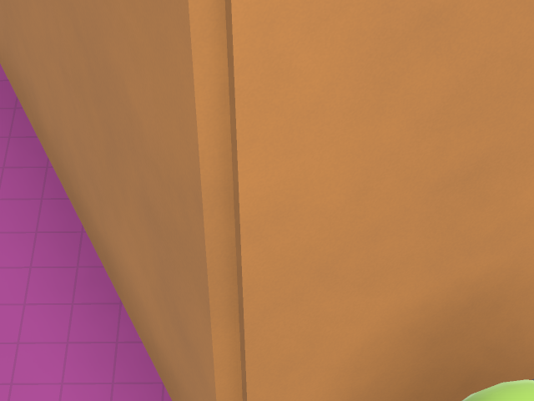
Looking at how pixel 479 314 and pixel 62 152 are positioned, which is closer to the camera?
pixel 479 314

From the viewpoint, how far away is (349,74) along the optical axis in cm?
31.1

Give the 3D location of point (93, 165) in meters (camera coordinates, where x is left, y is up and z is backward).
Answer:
(0.061, 0.012, -0.450)

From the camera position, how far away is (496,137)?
1.164ft

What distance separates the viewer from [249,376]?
380 mm

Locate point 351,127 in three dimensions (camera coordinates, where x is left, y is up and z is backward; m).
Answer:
(-0.022, 0.019, -0.324)

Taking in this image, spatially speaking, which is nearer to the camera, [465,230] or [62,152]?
[465,230]

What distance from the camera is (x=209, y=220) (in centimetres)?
33.0

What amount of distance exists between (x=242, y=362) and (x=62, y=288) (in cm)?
14.2

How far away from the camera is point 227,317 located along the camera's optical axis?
0.361m

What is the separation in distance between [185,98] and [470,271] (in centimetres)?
13.0

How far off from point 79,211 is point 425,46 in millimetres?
233

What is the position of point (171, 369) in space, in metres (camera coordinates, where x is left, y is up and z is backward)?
(0.033, -0.058, -0.440)

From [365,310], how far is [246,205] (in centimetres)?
7.4

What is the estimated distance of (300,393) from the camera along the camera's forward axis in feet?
1.311

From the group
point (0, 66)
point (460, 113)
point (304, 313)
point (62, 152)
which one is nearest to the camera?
point (460, 113)

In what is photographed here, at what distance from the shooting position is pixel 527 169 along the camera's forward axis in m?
0.372

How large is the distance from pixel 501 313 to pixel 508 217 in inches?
1.94

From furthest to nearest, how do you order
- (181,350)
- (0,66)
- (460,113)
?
(0,66) → (181,350) → (460,113)

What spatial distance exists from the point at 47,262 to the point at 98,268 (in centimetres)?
2.1

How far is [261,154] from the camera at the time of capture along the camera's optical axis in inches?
12.45

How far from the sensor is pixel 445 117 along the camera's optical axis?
1.111ft
